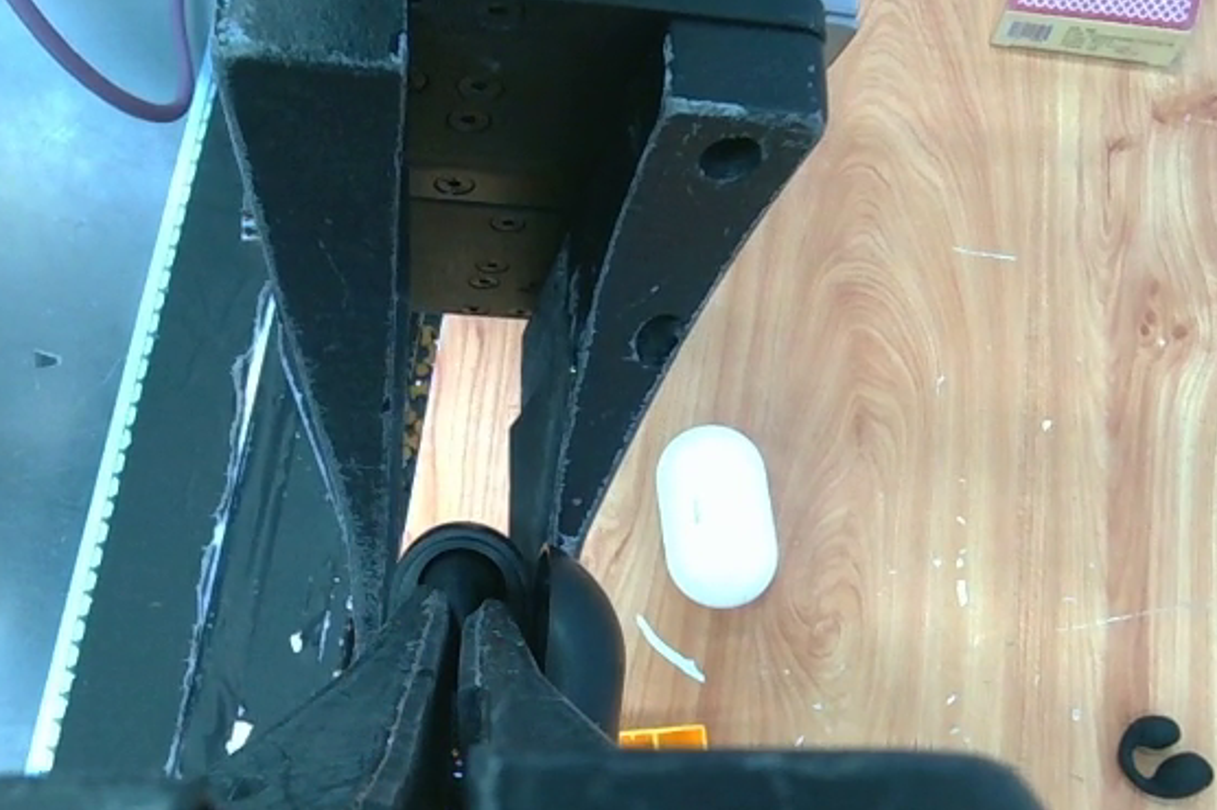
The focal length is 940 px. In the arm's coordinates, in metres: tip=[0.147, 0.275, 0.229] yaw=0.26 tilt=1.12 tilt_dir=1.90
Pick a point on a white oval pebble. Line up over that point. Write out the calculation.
White oval pebble: pixel (708, 476)
Spot straight below the gripper: (571, 682)
Offset right in the image ≈ 0.053 m
Offset up in the image ≈ 0.071 m
Image right, in the arm's axes = (cos(yaw), sin(yaw)) = (cos(0.26), sin(0.26)) = (0.966, 0.257)
Image up, in the arm's axes = (-sin(yaw), cos(yaw)) = (-0.257, 0.966)
Move = offset right * image right + offset up * image up = 0.053 * (0.966, 0.257) + 0.071 * (-0.257, 0.966) = (0.033, 0.082) m
Goal = tip + move = (0.147, 0.275) + (0.033, 0.082) = (0.180, 0.357) m
Distance to move = sqrt(0.033^2 + 0.082^2) = 0.088 m
Lined up before the move (within 0.02 m)? 0.088 >= 0.02, so no
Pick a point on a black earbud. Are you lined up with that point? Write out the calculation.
Black earbud: pixel (1178, 780)
Spot straight below the gripper: (571, 682)
Offset right in the image ≈ 0.198 m
Offset up in the image ≈ -0.035 m
Image right, in the arm's axes = (cos(yaw), sin(yaw)) = (cos(0.26), sin(0.26)) = (0.966, 0.257)
Image up, in the arm's axes = (-sin(yaw), cos(yaw)) = (-0.257, 0.966)
Move = offset right * image right + offset up * image up = 0.198 * (0.966, 0.257) + (-0.035) * (-0.257, 0.966) = (0.200, 0.017) m
Goal = tip + move = (0.147, 0.275) + (0.200, 0.017) = (0.347, 0.292) m
Distance to move = sqrt(0.200^2 + 0.017^2) = 0.201 m
Lined up (within 0.02 m)? 0.201 >= 0.02, so no
